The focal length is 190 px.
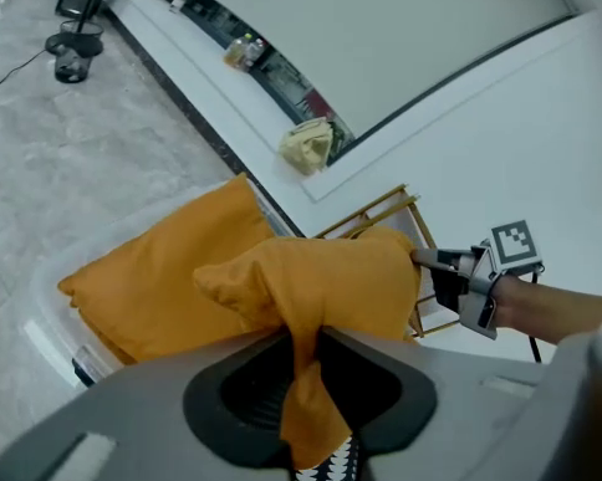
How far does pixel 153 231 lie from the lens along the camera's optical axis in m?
0.32

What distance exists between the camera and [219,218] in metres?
0.43

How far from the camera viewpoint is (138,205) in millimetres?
563

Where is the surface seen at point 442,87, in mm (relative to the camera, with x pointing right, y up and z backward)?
(589, 654, -537)

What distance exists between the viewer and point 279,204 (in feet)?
3.47

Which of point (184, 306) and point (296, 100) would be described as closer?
point (184, 306)

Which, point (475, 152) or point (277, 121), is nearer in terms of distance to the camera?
point (475, 152)

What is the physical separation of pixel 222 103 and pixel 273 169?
0.47 metres

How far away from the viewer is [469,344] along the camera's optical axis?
695mm

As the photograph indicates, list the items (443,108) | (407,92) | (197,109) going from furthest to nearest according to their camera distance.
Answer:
1. (197,109)
2. (407,92)
3. (443,108)

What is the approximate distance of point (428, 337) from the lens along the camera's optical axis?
91.0 centimetres

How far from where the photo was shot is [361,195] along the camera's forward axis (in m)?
0.89

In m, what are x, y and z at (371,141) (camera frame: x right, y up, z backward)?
(0.310, 0.447, -0.746)

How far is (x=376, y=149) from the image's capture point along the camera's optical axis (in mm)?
758

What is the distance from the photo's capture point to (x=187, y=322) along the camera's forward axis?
0.30m

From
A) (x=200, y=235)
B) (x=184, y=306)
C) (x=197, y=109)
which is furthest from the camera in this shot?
(x=197, y=109)

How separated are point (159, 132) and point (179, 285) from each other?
3.010ft

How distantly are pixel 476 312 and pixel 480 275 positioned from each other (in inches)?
2.08

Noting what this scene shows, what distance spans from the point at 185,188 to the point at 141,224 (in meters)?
0.28

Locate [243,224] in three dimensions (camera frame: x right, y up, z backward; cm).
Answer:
(-15.5, 4.3, -49.2)

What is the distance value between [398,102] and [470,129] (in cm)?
37.7

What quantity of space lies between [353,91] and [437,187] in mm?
645

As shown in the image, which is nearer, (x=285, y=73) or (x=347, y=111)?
(x=347, y=111)
